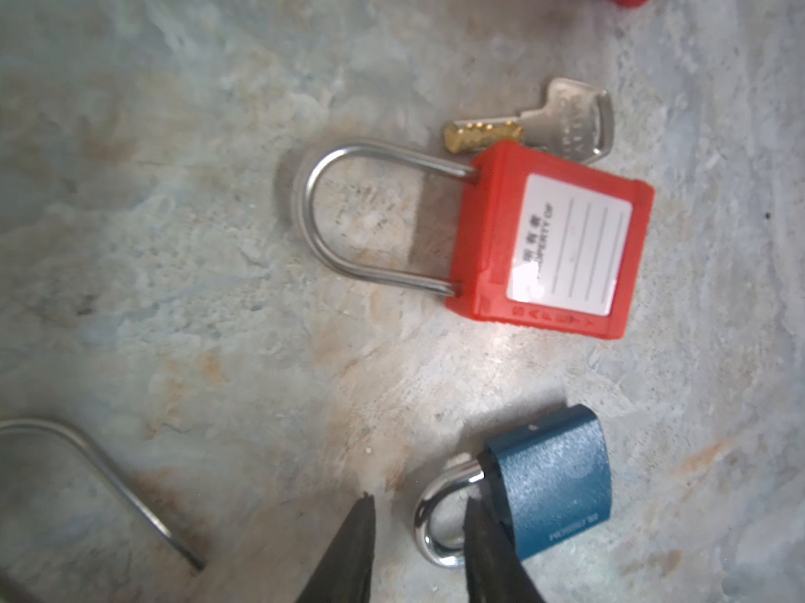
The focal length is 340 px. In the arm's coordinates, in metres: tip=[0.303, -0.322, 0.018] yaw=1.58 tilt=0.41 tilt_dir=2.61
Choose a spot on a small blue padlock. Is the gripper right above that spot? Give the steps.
Small blue padlock: pixel (555, 480)
Where the gripper would land: (408, 492)
Gap right in the picture ≈ 0.042 m
Gap up in the picture ≈ 0.005 m
Picture right, in the arm's axes = (cos(yaw), sin(yaw)) = (cos(1.58), sin(1.58)) = (-0.009, 1.000)
Picture up, in the arm's axes = (-sin(yaw), cos(yaw)) = (-1.000, -0.009)
Move = gap right × picture right + gap up × picture up = 0.042 × (-0.009, 1.000) + 0.005 × (-1.000, -0.009) = (-0.005, 0.042) m
Goal = tip + move = (0.303, -0.322) + (-0.005, 0.042) = (0.298, -0.280) m
Distance to move = √((-0.005)² + 0.042²) = 0.042 m
Lined up (within 0.02 m)? 0.042 ≥ 0.02, so no
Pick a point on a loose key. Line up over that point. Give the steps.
Loose key: pixel (555, 122)
Where the gripper would land: (408, 492)
Gap right in the picture ≈ 0.043 m
Gap up in the picture ≈ 0.104 m
Picture right, in the arm's axes = (cos(yaw), sin(yaw)) = (cos(1.58), sin(1.58)) = (-0.009, 1.000)
Picture up, in the arm's axes = (-sin(yaw), cos(yaw)) = (-1.000, -0.009)
Move = gap right × picture right + gap up × picture up = 0.043 × (-0.009, 1.000) + 0.104 × (-1.000, -0.009) = (-0.104, 0.042) m
Goal = tip + move = (0.303, -0.322) + (-0.104, 0.042) = (0.199, -0.280) m
Distance to move = √((-0.104)² + 0.042²) = 0.112 m
Already lined up (within 0.02 m)? 0.112 ≥ 0.02, so no
